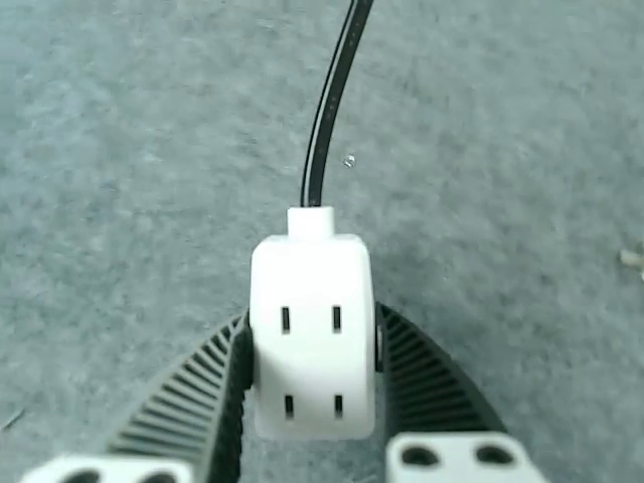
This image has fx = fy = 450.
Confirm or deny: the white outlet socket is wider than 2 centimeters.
Yep
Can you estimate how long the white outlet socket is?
About 5.6 centimeters, I think.
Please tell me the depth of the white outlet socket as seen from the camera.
Around 10.9 centimeters.
